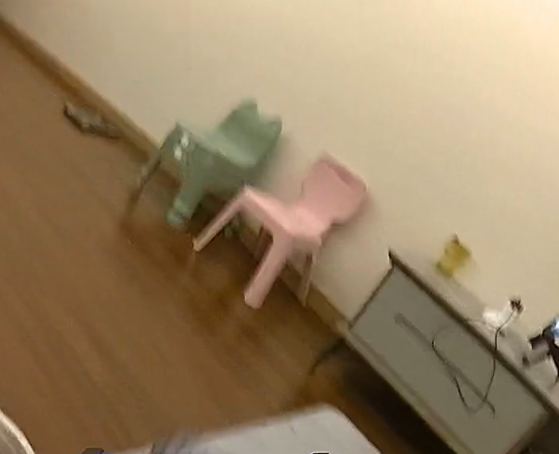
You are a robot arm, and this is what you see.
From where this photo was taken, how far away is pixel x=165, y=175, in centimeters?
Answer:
273.2 centimeters
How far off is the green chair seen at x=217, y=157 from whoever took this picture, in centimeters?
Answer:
231.6 centimeters
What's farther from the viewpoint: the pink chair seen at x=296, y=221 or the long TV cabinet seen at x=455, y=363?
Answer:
The pink chair
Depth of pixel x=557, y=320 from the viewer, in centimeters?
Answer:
156.3 centimeters
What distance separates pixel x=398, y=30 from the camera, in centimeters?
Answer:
221.1 centimeters
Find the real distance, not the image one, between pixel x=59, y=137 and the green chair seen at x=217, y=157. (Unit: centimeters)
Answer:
76.0 centimeters
